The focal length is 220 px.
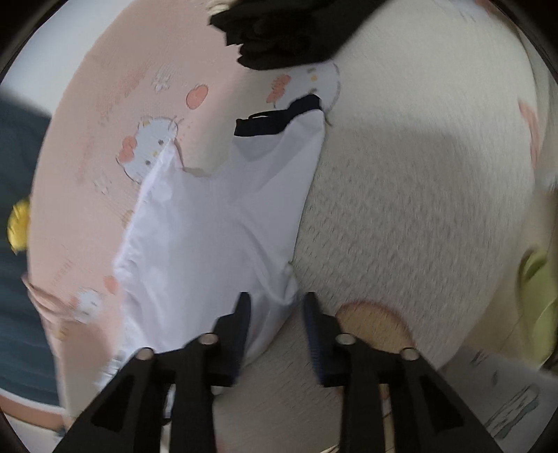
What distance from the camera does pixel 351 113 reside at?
0.438 ft

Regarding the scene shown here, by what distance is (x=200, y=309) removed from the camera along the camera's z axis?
180mm

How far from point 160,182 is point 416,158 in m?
0.409

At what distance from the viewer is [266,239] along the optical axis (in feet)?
0.501

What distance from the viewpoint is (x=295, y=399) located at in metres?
0.107

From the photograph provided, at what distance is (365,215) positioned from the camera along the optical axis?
0.112 m

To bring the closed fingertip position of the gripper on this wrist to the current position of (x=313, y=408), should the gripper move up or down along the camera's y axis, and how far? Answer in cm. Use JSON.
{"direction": "down", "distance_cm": 6.5}

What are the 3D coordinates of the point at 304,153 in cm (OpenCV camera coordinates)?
(1.8, -6.4, 14.9)

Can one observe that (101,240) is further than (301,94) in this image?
Yes

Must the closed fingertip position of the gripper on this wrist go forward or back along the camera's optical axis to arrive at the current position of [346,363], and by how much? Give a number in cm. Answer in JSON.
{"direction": "back", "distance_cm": 6.1}

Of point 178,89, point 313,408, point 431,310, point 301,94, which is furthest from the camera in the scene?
point 178,89

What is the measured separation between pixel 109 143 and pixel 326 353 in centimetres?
60.7

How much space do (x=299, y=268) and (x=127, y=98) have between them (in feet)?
1.877

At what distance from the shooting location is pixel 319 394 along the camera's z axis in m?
0.100

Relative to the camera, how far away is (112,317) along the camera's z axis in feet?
1.619

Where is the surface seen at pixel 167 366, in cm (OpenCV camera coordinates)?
(-4.2, 4.7, 6.1)

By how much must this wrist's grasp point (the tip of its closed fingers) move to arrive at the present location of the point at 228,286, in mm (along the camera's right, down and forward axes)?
(-42, 1, 35)

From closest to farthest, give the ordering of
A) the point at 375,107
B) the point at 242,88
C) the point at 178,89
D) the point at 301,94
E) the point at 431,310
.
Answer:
1. the point at 431,310
2. the point at 375,107
3. the point at 301,94
4. the point at 242,88
5. the point at 178,89

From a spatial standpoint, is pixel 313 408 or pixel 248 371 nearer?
pixel 313 408

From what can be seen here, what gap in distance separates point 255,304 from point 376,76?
20.3 centimetres

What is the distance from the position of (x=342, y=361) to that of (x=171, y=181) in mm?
376

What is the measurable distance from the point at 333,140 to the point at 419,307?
121 millimetres

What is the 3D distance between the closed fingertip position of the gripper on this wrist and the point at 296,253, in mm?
30

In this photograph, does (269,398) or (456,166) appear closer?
(456,166)

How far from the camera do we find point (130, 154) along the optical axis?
0.404 meters

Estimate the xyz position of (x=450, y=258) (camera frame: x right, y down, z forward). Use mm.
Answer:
(81, 9, 78)

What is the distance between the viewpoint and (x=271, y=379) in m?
0.122
